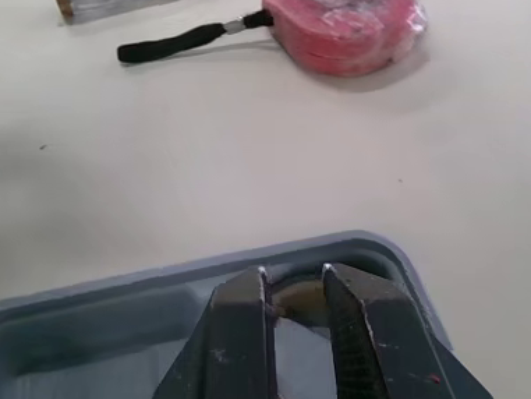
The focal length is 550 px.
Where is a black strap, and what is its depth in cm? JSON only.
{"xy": [147, 50], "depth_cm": 22.4}
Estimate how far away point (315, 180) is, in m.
0.182
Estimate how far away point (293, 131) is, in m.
0.197
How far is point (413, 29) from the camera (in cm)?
21.3
